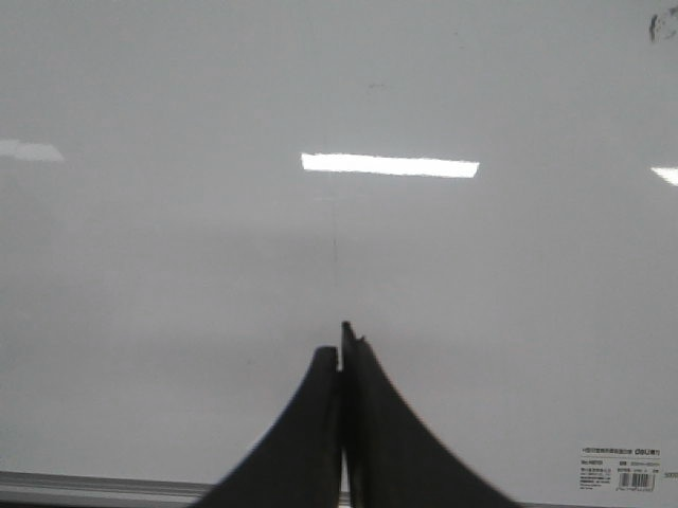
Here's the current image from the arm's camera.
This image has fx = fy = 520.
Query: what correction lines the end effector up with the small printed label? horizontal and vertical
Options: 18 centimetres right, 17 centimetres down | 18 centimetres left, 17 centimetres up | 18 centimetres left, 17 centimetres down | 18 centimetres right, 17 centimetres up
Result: 18 centimetres right, 17 centimetres down
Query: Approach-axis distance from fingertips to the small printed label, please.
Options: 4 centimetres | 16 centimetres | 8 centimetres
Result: 16 centimetres
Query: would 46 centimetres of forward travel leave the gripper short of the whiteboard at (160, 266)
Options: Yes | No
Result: No
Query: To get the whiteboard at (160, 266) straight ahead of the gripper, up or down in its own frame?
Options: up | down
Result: down
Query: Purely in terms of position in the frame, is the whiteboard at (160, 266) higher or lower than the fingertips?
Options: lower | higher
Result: higher
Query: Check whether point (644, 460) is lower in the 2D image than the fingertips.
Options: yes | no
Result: yes
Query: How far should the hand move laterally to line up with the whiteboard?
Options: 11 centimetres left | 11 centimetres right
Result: 11 centimetres left
